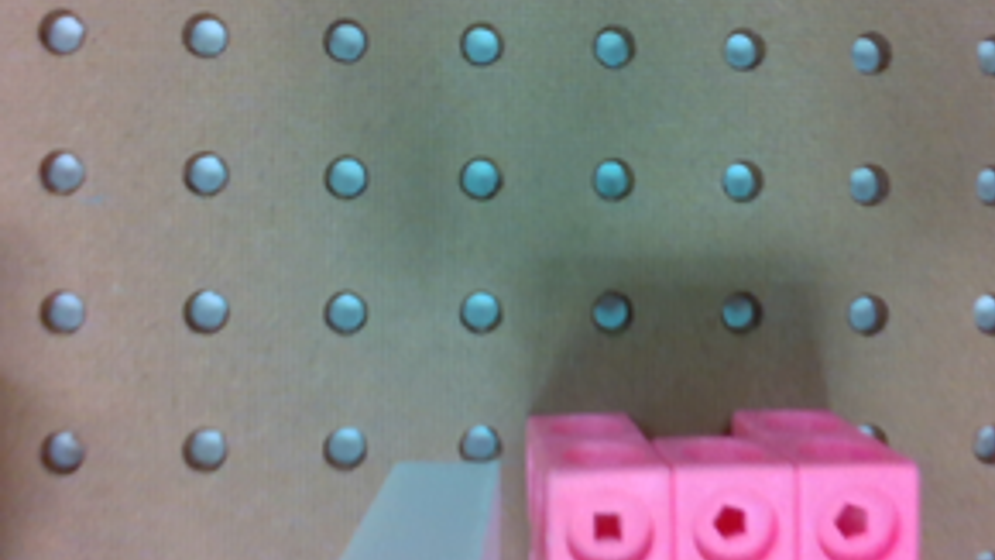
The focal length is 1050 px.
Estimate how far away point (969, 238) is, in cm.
21.0
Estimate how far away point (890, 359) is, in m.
0.209
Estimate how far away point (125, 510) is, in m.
0.196
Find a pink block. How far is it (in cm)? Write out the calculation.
Pixel: (732, 489)
Edge pixels: (674, 515), (794, 515)
Apparent size = 794 - 674 = 120 px
Actual size ~ 1.9 cm
Distance from the camera = focal length * actual size / apparent size = 1050 * 1.9 / 120 = 16.6 cm
